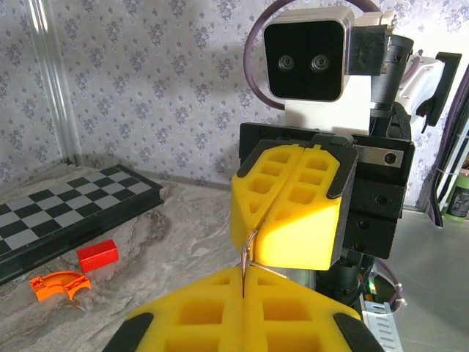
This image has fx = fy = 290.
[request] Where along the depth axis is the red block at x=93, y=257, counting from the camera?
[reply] 48 centimeters.
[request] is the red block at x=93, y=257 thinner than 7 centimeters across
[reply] Yes.
